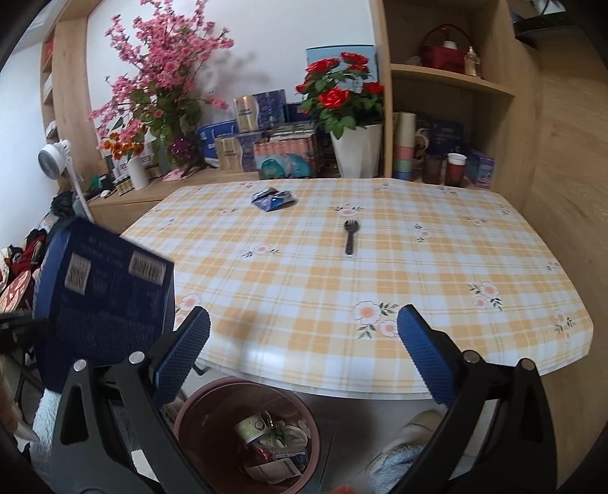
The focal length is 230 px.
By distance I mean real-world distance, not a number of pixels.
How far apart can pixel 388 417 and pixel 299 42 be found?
1.417 meters

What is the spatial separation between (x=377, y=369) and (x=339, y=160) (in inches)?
25.03

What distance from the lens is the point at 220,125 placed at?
966 mm

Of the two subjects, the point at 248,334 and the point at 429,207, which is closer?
the point at 248,334

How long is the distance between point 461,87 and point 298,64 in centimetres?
69.9

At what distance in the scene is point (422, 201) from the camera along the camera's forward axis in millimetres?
535

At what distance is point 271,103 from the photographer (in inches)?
31.04

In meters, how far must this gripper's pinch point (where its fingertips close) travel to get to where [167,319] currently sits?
0.152

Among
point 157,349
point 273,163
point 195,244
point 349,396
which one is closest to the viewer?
point 157,349

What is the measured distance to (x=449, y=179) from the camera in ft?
2.105

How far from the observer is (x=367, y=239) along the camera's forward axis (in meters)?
0.428

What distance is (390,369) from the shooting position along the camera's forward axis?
0.742 ft

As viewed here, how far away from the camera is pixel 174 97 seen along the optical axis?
2.736 ft

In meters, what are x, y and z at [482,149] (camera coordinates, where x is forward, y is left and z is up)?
(0.665, -0.693, 0.366)

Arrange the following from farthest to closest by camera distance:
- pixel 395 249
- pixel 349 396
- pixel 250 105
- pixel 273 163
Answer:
1. pixel 250 105
2. pixel 273 163
3. pixel 395 249
4. pixel 349 396

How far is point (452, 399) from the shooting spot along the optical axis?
5.3 cm

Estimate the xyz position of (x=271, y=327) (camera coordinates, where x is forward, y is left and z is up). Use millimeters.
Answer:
(291, 44, -109)

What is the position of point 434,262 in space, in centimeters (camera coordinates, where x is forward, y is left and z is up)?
(35.5, -22.0, -3.2)

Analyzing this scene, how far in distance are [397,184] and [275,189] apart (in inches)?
13.84

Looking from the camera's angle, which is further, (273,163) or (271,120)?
(271,120)

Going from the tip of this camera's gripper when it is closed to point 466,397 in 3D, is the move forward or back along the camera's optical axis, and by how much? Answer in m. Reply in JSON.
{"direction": "back", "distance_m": 0.084}

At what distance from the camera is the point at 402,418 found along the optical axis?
1.640 ft

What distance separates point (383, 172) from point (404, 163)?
8.3cm

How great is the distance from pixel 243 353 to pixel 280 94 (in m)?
0.875

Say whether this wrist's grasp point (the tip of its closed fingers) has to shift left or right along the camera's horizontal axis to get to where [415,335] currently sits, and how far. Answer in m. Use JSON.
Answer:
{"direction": "right", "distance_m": 0.048}

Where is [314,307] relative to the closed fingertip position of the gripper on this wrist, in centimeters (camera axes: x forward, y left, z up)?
(18.2, -1.2, -5.1)

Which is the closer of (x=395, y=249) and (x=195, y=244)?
(x=395, y=249)
